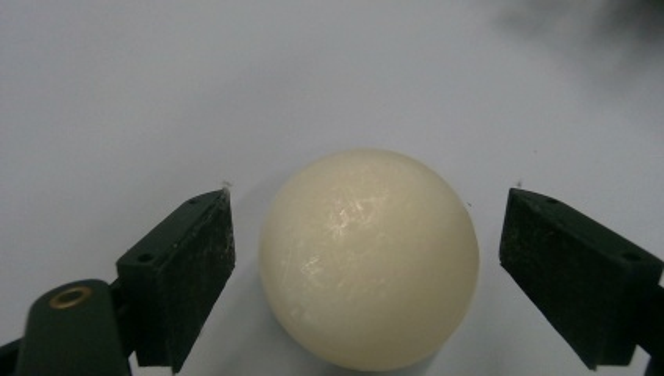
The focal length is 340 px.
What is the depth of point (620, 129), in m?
0.163
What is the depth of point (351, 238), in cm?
9.6
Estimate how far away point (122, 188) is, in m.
0.138
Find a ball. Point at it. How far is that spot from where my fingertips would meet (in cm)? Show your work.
Where the fingertips would meet: pixel (361, 210), depth ~ 11.4 cm
Ball: pixel (370, 254), depth ~ 9.4 cm
Forward = object depth - fingertip depth = 9.4 - 11.4 = -2.0 cm
Right of the fingertips ~ 0.1 cm
Down from the fingertips ~ 1.1 cm
Total distance = sqrt(forward**2 + right**2 + down**2) = sqrt((-2.0)**2 + 0.1**2 + 1.1**2) = 2.3 cm
